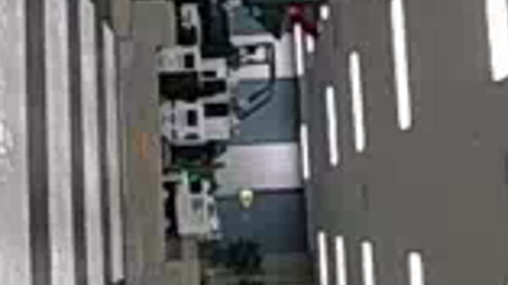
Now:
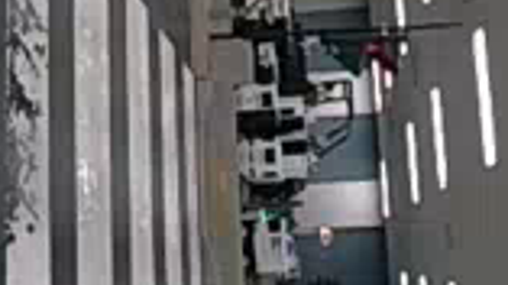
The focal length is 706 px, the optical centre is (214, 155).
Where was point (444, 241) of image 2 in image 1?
[361, 202]
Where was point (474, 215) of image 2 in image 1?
[388, 176]
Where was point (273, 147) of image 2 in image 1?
[195, 109]
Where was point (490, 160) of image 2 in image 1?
[404, 122]
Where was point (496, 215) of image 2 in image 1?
[409, 176]
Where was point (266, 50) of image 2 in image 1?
[189, 11]
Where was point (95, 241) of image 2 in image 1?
[11, 202]
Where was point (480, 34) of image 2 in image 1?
out of view
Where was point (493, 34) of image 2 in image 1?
out of view
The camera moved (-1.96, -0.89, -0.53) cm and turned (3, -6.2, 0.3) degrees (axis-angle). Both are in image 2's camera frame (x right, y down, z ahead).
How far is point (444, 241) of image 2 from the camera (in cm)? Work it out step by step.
Match in image 1: (361, 202)
Lens distortion: small
Corrected for the turn = (361, 202) rotated by (-3, 6.2, -0.3) degrees = (444, 240)
Disparity in y = 240 - 241 = -1 px, too small to triangulate
Depth by eye ≈ 847.4 cm
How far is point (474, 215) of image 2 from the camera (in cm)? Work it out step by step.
Match in image 1: (388, 176)
Lens distortion: small
Corrected for the turn = (388, 176) rotated by (-3, 6.2, -0.3) degrees = (472, 213)
Disparity in x = 472 - 474 = -2 px, too small to triangulate
Depth by eye ≈ 706.6 cm
